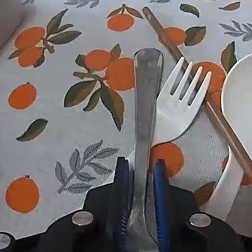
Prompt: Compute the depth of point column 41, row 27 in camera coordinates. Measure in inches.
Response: 8.1 in

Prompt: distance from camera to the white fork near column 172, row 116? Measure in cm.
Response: 15.2 cm

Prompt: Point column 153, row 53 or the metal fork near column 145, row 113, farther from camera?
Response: Point column 153, row 53

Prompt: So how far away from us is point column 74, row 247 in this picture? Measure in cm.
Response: 7.1 cm

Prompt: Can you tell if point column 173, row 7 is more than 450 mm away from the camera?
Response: No

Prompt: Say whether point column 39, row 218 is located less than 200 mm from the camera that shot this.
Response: Yes

